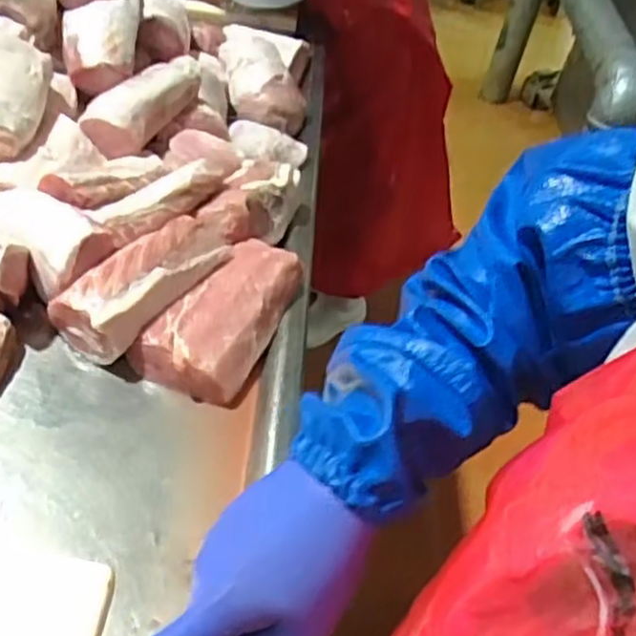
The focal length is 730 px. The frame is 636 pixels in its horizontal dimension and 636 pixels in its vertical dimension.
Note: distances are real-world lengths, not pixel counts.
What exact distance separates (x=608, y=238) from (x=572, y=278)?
25 millimetres

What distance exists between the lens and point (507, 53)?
2754mm

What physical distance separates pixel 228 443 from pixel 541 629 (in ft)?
1.590

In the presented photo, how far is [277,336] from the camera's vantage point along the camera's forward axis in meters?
0.794

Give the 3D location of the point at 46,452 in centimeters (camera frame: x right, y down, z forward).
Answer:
(-25.7, 12.7, 66.5)

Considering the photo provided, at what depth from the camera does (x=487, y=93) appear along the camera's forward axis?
2815 mm

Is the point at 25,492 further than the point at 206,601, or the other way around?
the point at 25,492

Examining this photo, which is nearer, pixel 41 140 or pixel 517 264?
pixel 517 264

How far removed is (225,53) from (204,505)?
773 mm

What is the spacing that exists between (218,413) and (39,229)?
0.285 m

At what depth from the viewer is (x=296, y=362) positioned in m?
0.767

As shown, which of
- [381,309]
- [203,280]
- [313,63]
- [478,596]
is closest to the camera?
[478,596]

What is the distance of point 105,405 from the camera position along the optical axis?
2.355 ft

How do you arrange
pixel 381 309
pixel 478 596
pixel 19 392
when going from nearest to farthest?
pixel 478 596
pixel 19 392
pixel 381 309

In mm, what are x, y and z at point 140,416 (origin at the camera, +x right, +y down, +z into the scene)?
(-178, 99, 715)

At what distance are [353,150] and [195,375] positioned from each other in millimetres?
938

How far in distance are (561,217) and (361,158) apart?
1.224 metres

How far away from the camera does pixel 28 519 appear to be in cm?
61.1

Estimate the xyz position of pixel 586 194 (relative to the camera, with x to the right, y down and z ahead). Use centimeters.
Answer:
(13.3, -6.2, 39.0)

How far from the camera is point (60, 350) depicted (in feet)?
2.486

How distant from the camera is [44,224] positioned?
2.562 ft

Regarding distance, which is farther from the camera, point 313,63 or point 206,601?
point 313,63

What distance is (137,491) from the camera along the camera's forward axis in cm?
65.7
